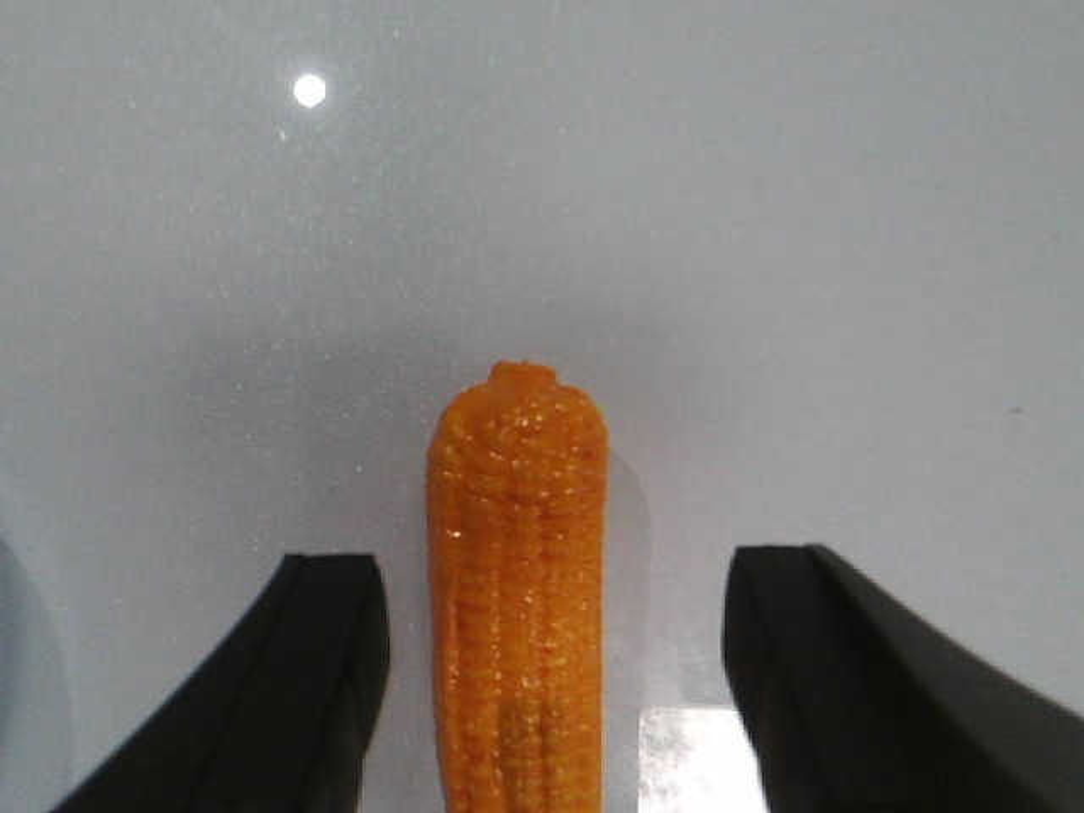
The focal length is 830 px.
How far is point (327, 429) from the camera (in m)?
0.239
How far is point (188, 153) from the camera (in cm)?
24.7
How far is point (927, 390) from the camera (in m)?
0.238
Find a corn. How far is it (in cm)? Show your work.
Position in the image: (517, 453)
Edge pixels: (432, 587), (600, 587)
Size in the image = 600 - 432 = 168 px
True size ≈ 4.0 cm
Depth = focal length * true size / size in the image = 830 * 4.0 / 168 = 19.8 cm
